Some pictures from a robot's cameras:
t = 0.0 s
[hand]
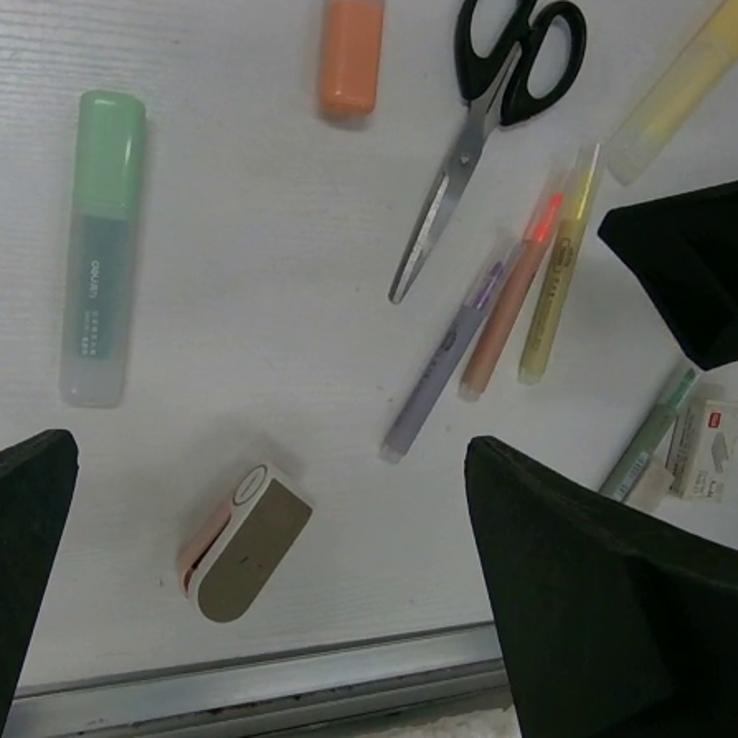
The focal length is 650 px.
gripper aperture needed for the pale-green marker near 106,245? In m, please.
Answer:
0.024 metres
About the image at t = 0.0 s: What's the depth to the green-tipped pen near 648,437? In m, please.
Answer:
0.345 metres
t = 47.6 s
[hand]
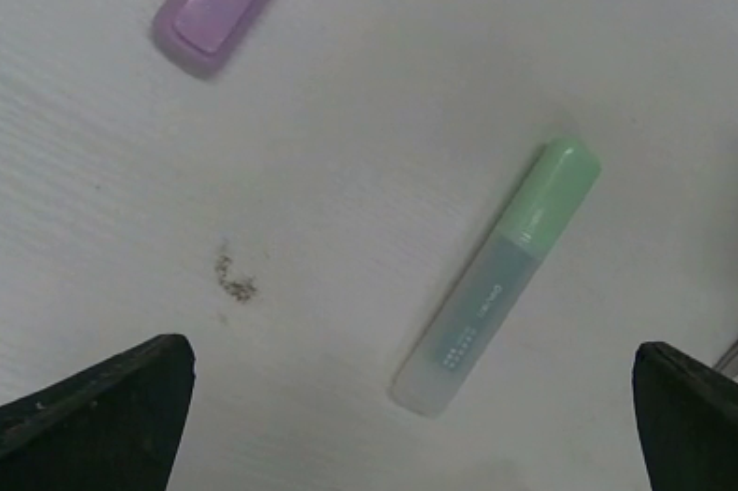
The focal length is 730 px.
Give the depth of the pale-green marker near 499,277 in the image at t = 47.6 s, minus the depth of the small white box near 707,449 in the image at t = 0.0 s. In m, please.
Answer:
-0.080 metres
